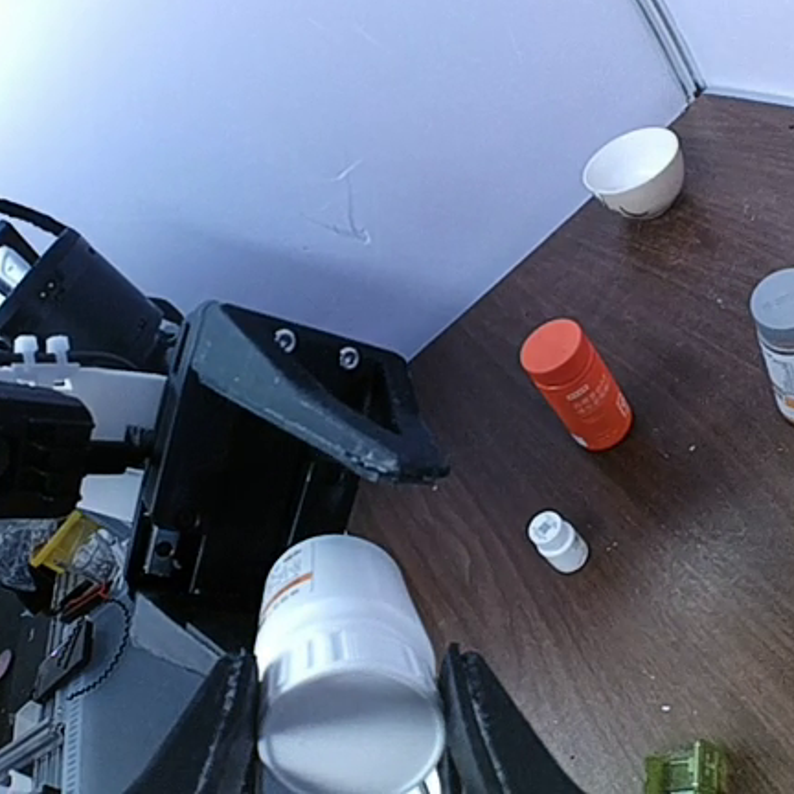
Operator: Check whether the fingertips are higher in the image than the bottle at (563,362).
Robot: no
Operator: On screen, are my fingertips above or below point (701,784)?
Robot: above
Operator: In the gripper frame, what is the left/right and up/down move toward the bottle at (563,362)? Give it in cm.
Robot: 15.3 to the right, 9.2 down
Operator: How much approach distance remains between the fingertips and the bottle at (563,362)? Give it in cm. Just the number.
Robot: 32.0
